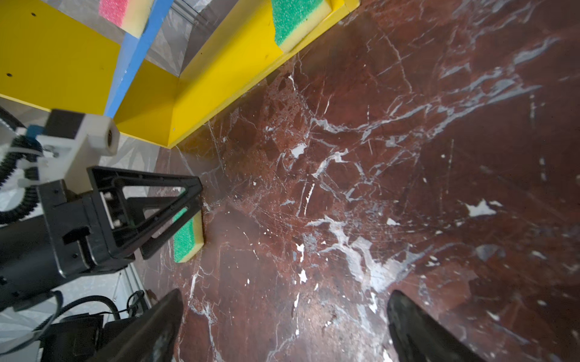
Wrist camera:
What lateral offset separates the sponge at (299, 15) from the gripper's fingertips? 2.2 centimetres right or so.
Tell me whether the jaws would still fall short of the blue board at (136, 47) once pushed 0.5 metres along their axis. Nope
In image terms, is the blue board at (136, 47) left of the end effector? Yep
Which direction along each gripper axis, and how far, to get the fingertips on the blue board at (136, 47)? Move the gripper 18.3 centimetres left, 11.5 centimetres up and 24.6 centimetres forward.
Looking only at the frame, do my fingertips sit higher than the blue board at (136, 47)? Nope.
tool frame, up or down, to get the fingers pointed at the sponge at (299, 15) In gripper coordinates, the vertical direction toward the sponge at (299, 15) is up.
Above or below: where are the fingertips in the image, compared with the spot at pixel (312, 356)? The fingertips appear above the spot at pixel (312, 356) in the image.
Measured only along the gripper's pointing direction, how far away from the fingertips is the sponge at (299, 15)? Something like 21.8 centimetres.
